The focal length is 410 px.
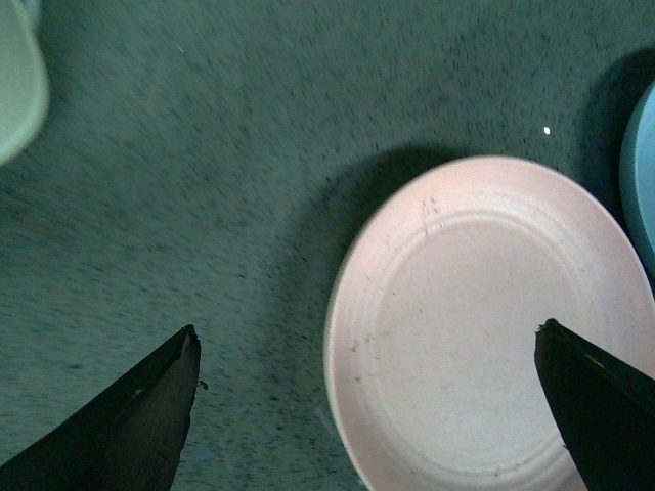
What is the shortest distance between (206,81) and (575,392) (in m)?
0.24

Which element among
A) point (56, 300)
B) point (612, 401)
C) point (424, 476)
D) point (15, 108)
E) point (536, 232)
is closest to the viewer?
point (612, 401)

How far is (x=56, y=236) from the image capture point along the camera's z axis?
0.22 meters

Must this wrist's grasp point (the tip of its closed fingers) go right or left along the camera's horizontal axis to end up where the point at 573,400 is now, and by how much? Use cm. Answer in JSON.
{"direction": "right", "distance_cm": 4.3}

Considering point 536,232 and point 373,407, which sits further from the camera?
point 536,232

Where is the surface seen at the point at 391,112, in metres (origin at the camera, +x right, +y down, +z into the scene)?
(0.043, -0.094, 0.273)

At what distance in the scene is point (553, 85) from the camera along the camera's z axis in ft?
1.01

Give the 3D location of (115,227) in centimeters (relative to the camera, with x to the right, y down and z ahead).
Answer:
(-11.7, -1.3, 22.5)

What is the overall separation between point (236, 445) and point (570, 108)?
0.33 metres

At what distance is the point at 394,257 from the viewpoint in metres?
0.24

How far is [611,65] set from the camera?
32.5 cm

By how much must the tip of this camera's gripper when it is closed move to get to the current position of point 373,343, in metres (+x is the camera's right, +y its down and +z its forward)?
(0.018, 0.032, 0.137)

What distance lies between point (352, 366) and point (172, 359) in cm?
15.6

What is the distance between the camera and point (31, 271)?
213mm

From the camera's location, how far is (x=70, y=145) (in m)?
0.23

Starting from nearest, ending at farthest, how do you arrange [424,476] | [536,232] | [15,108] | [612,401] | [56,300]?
[612,401]
[15,108]
[56,300]
[424,476]
[536,232]

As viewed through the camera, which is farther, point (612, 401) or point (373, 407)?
point (373, 407)

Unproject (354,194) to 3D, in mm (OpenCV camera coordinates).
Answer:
(17, -36, 259)

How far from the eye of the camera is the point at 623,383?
77 mm

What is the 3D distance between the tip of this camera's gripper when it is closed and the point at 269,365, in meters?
0.15

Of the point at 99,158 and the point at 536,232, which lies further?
the point at 536,232

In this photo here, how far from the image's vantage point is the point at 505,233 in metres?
0.27

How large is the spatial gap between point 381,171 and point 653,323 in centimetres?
19.9

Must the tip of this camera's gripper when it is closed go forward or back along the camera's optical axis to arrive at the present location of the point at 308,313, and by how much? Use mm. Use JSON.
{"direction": "forward", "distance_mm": 141}

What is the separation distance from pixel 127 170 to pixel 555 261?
10.77 inches

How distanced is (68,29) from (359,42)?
17.6 centimetres

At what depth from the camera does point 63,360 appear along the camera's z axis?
0.21 metres
